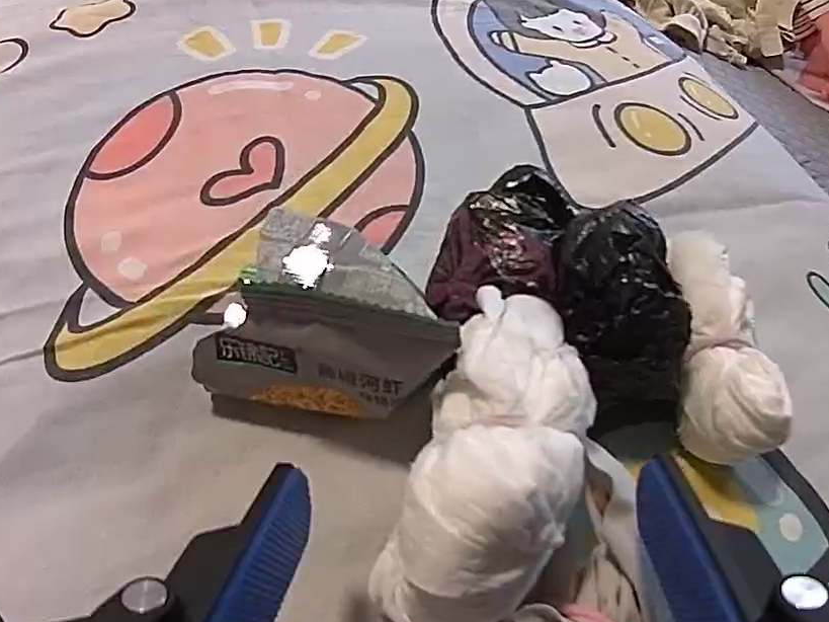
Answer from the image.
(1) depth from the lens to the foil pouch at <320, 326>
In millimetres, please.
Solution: 149 mm.
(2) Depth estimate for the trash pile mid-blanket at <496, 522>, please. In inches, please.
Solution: 4.1 in.
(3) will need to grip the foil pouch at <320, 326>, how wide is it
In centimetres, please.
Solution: 5.3 cm.
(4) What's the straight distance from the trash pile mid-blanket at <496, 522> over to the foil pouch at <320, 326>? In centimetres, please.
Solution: 6.9 cm.
